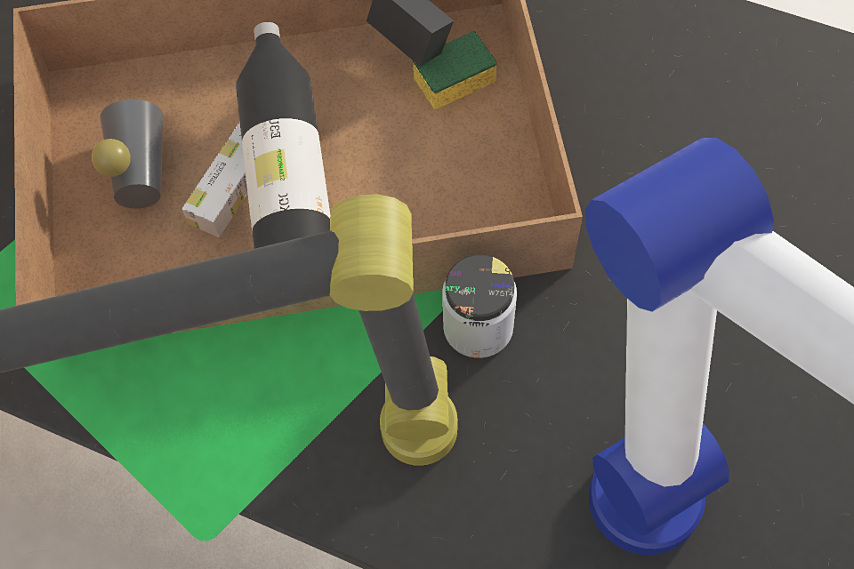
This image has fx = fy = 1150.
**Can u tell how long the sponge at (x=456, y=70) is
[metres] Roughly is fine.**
0.1 m

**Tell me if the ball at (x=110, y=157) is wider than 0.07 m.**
no

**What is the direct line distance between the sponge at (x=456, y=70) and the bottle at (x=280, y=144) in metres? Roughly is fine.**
0.3 m

